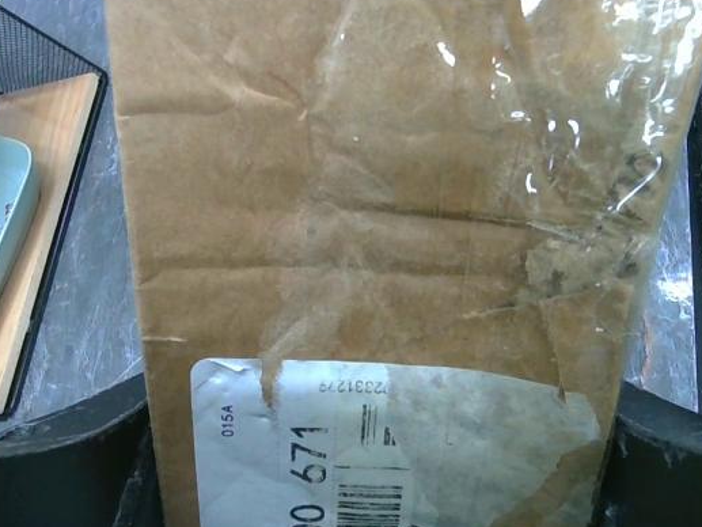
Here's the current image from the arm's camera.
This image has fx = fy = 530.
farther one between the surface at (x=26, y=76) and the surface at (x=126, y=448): the surface at (x=26, y=76)
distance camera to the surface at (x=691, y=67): 6 centimetres
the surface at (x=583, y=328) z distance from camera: 7 centimetres
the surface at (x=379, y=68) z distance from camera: 7 centimetres
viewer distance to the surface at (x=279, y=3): 6 centimetres
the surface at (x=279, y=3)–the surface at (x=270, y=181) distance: 2 centimetres
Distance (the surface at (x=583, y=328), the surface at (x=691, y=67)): 4 centimetres
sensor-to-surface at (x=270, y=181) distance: 7 centimetres
